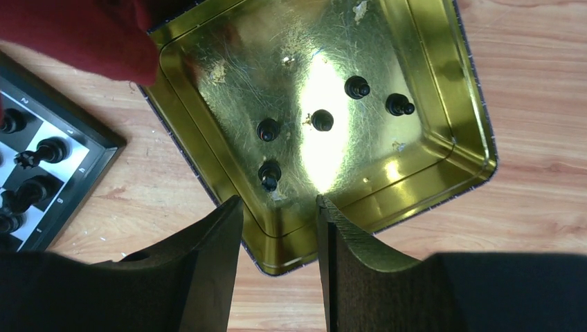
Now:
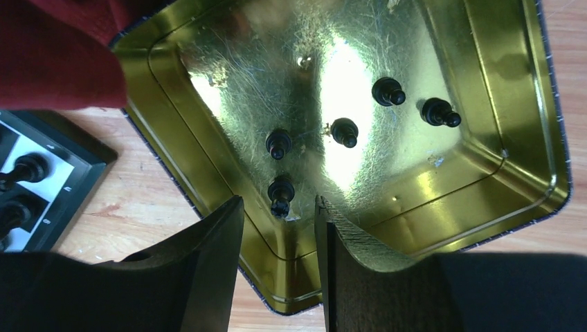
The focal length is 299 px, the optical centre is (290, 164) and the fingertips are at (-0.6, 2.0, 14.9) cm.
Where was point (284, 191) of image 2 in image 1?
[272, 171]
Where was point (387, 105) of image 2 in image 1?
[357, 98]
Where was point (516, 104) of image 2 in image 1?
[458, 99]
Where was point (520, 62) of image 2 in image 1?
[457, 67]
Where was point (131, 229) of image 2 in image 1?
[134, 210]
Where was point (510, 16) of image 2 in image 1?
[445, 31]
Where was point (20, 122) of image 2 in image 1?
[44, 110]
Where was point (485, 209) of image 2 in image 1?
[439, 184]
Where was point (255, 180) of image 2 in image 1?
[246, 164]
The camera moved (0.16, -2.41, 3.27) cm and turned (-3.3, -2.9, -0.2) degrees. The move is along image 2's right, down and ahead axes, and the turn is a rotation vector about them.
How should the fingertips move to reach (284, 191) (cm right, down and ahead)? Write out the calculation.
In image 1: (272, 171)
Lens distortion: small
Corrected for the turn = (272, 171) rotated by (3.3, 2.9, 0.2) degrees = (287, 154)
Disparity in y = 154 - 191 = -37 px
Pixels from centre = 154 - 164 = -10 px
Depth = (focal length * move down - pixels from centre * move ahead) / disparity = (299 * (-2.41) - (-10) * 3.27) / (-37) = (-720.59 - (-32.7)) / (-37) = -687.89 / (-37) = 18.6 cm
Right of the camera = (x - centre x) * depth / focal length = (284 - 290) * 18.6 / 299 = -0.4 cm
Down from the camera = (y - centre y) * depth / focal length = (191 - 164) * 18.6 / 299 = 1.7 cm
Offset = (right, down, depth) - fingertips = (-0.4, 1.7, 18.6) - (-0.6, 2.0, 14.9) = (0.2, -0.3, 3.7) cm
Between the fingers? no
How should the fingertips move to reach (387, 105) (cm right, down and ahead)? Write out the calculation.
In image 1: (357, 98)
Lens distortion: small
Corrected for the turn = (357, 98) rotated by (3.3, 2.9, 0.2) degrees = (374, 79)
Disparity in y = 79 - 105 = -26 px
Pixels from centre = 79 - 164 = -85 px
Depth = (focal length * move down - pixels from centre * move ahead) / disparity = (299 * (-2.41) - (-85) * 3.27) / (-26) = (-720.59 - (-277.95)) / (-26) = -442.64 / (-26) = 17.0 cm
Right of the camera = (x - centre x) * depth / focal length = (387 - 290) * 17.0 / 299 = 5.5 cm
Down from the camera = (y - centre y) * depth / focal length = (105 - 164) * 17.0 / 299 = -3.4 cm
Offset = (right, down, depth) - fingertips = (5.5, -3.4, 17.0) - (-0.6, 2.0, 14.9) = (6.1, -5.4, 2.1) cm
Between the fingers? no
